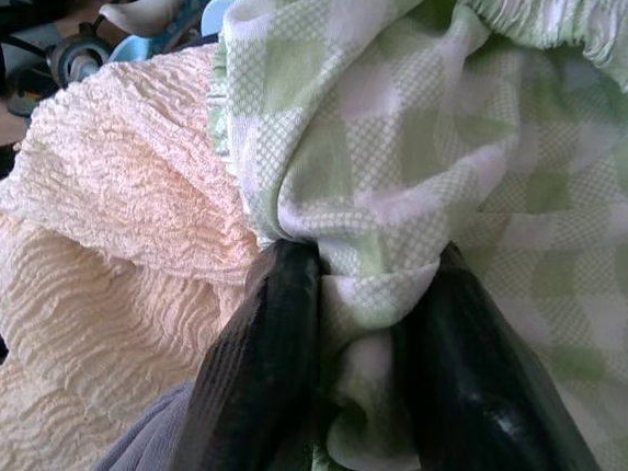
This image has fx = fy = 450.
Prompt: Depth of the cream crinkled garment at [113, 285] from the viewer? Roughly is fine.
Response: 13 cm.

Prompt: The surface at [545, 317] is less than 20 cm from camera, true? (yes/no)
Response: Yes.

Prompt: Please report the distance between the lens and the surface at [490, 303]. Roughly is fine.
Response: 6 cm.

Prompt: whether the surface at [162, 215] is farther from the viewer than the surface at [372, 71]
(yes/no)
Response: Yes.

Prompt: What distance is the surface at [583, 378] from the camera at? Roughly is fine.
Response: 9 cm.

